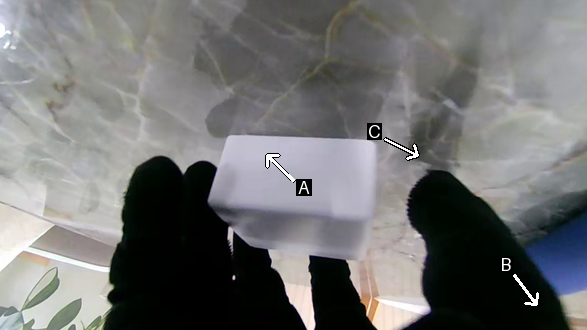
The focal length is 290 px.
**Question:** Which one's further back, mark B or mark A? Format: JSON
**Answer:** {"estimate": "mark A"}

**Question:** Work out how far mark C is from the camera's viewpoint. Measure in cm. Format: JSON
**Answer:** {"estimate_cm": 10.4}

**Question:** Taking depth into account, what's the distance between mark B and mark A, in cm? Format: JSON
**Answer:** {"estimate_cm": 7.2}

